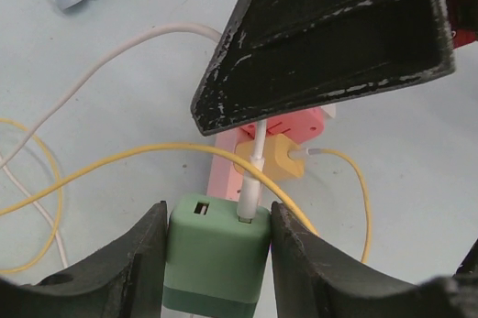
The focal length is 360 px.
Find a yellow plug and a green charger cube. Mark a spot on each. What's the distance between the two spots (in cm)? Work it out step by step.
Yellow plug: at (272, 157), depth ~ 27.2 cm
Green charger cube: at (215, 259), depth ~ 13.3 cm
Difference across the image ~ 5.8 cm
Depth difference = 27.2 - 13.3 = 13.9 cm
Total distance = sqrt(difference across the image**2 + depth difference**2) = sqrt(5.8**2 + 13.9**2) = 15.1 cm
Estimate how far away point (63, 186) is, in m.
0.339
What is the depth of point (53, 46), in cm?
39.8
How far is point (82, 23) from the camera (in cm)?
41.0
